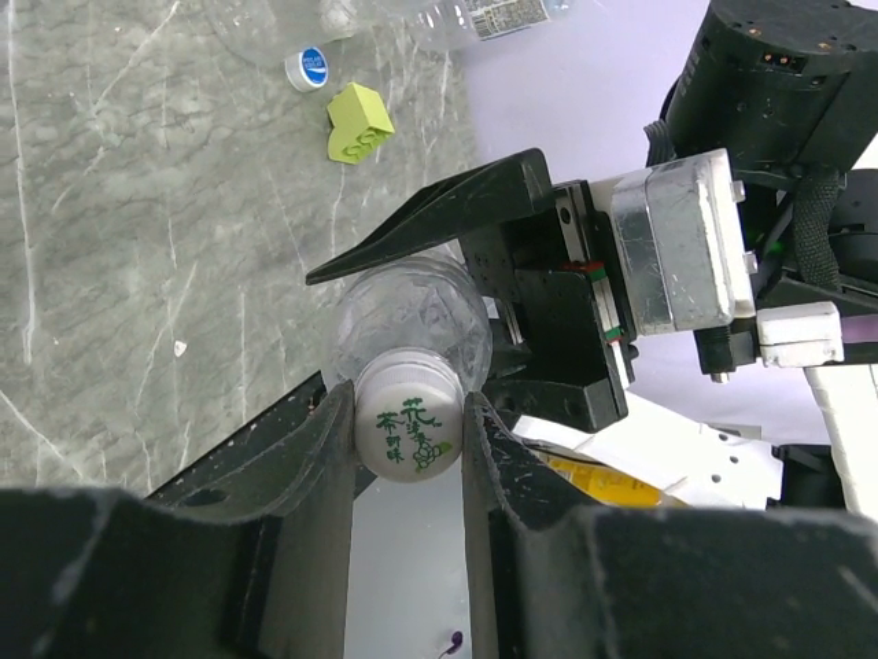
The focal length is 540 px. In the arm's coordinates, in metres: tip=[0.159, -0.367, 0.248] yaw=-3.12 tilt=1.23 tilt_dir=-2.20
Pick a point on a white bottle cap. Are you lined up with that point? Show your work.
White bottle cap: at (306, 67)
Going straight down, the gripper lands at: (31, 355)
Gap right in the image ≈ 0.162 m
Gap up in the image ≈ 0.201 m
Image right, in the arm's axes = (cos(yaw), sin(yaw)) = (cos(-3.12), sin(-3.12)) = (-1.000, -0.022)
Image up, in the arm's axes = (-sin(yaw), cos(yaw)) = (0.022, -1.000)
Move = gap right × image right + gap up × image up = 0.162 × (-1.000, -0.022) + 0.201 × (0.022, -1.000) = (-0.158, -0.205) m
Target = tip + move = (0.159, -0.367) + (-0.158, -0.205) = (0.001, -0.572) m
Length of the move = √((-0.158)² + (-0.205)²) = 0.259 m
Lined up (within 0.02 m)? 0.259 ≥ 0.02, so no
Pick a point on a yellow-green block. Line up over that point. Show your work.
Yellow-green block: at (358, 113)
Going straight down, the gripper lands at: (31, 355)
Gap right in the image ≈ 0.199 m
Gap up in the image ≈ 0.177 m
Image right, in the arm's axes = (cos(yaw), sin(yaw)) = (cos(-3.12), sin(-3.12)) = (-1.000, -0.022)
Image up, in the arm's axes = (-sin(yaw), cos(yaw)) = (0.022, -1.000)
Move = gap right × image right + gap up × image up = 0.199 × (-1.000, -0.022) + 0.177 × (0.022, -1.000) = (-0.195, -0.181) m
Target = tip + move = (0.159, -0.367) + (-0.195, -0.181) = (-0.036, -0.548) m
Length of the move = √((-0.195)² + (-0.181)²) = 0.266 m
Lined up to begin with (within 0.02 m)? 0.266 ≥ 0.02, so no
